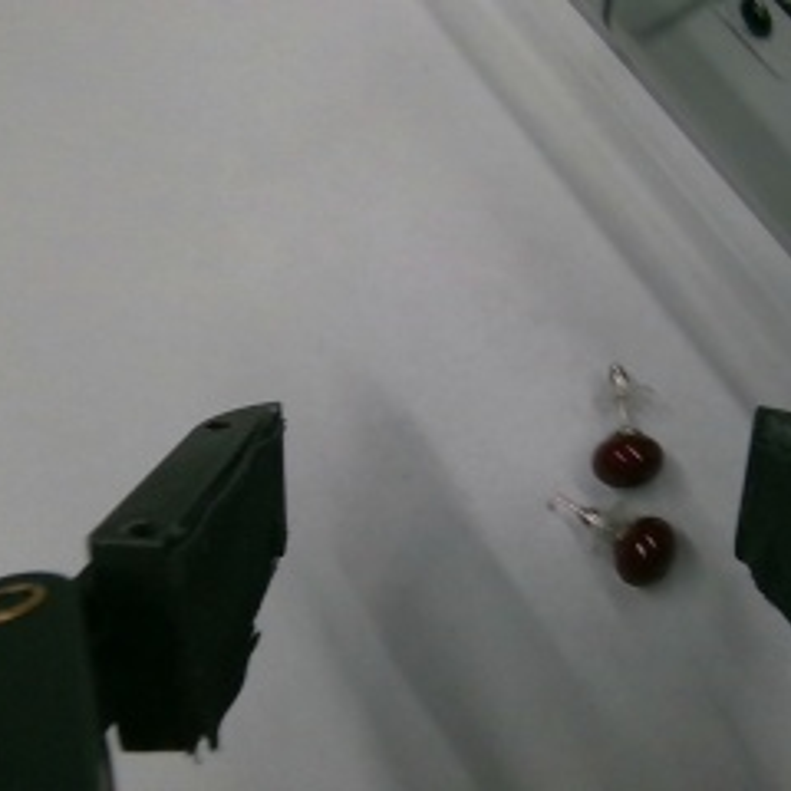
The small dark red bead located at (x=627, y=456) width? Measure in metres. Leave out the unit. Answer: 0.010
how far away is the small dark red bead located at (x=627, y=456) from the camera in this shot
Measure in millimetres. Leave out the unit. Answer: 115
